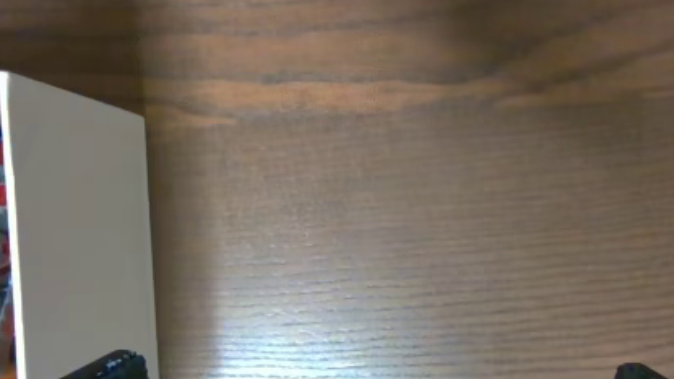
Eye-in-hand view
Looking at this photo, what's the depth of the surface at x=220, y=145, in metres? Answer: I'd say 0.292 m.
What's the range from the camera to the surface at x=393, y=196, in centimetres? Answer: Maybe 27.8 cm.
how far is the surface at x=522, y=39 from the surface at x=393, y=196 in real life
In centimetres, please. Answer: Straight line: 10.6 cm.
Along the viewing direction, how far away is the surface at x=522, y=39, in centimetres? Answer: Depth: 27.3 cm.
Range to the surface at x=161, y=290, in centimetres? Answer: 29.3 cm or so.
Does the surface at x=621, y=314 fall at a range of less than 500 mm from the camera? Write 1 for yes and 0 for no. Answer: 1
